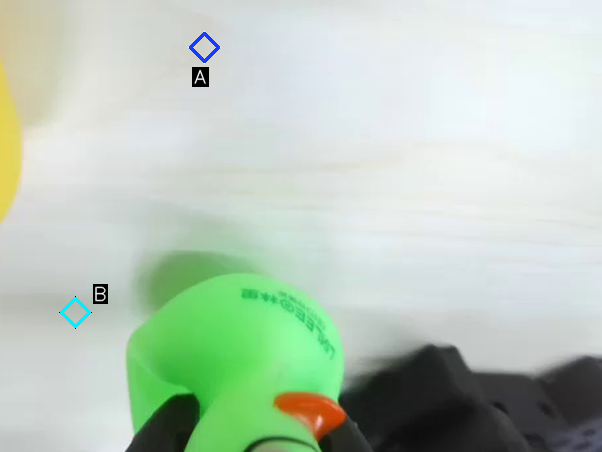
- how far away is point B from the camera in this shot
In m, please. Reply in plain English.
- Seen from the camera, point B lies at a depth of 0.124 metres.
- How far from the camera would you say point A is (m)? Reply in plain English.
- Along the camera's viewing axis, point A is 0.107 metres out.
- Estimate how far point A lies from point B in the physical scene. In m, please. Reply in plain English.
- Straight-line distance, point B to point A: 0.081 metres.
